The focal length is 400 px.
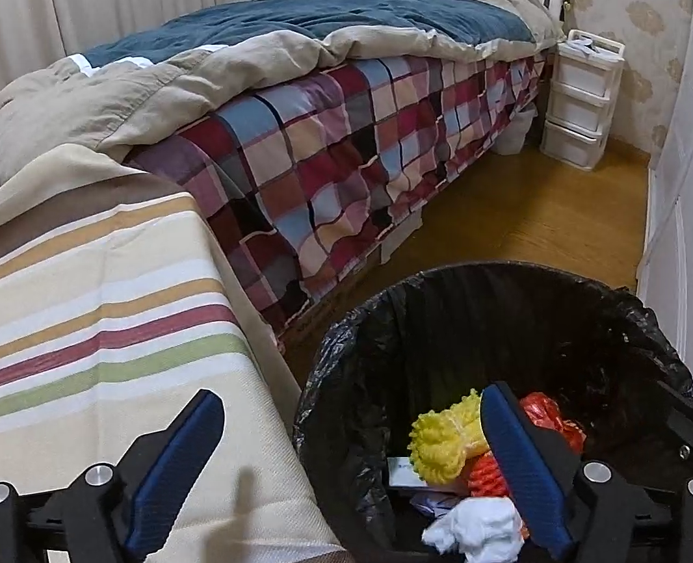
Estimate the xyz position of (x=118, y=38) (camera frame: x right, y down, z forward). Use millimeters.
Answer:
(-1156, -1239, 1504)

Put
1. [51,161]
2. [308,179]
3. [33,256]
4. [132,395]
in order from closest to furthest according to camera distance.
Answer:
[132,395], [33,256], [51,161], [308,179]

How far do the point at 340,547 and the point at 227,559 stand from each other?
0.037m

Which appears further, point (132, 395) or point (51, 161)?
point (51, 161)

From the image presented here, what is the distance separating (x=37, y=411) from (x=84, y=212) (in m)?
0.163

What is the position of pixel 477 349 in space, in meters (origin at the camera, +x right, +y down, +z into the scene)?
(0.105, 0.054, 0.304)

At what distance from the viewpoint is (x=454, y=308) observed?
0.964 feet

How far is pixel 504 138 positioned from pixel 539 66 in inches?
13.70

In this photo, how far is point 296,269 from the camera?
59.8 cm

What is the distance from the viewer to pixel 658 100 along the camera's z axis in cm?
128.9

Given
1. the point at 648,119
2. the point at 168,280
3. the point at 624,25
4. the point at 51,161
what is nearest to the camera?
the point at 168,280

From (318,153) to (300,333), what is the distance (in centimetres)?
30.7

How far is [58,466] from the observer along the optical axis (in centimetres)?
12.2

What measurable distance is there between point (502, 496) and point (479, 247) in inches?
39.58

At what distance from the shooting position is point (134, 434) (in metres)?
0.134

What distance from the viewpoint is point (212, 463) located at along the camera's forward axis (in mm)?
126

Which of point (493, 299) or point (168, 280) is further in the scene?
point (493, 299)

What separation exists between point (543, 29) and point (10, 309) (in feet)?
5.402

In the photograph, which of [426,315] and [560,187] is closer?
[426,315]

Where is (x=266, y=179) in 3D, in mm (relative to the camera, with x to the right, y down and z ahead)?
(-102, -132, 494)

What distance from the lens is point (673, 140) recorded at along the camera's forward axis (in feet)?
3.792

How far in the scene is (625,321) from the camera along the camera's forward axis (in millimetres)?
246

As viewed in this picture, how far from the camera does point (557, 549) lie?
0.188ft
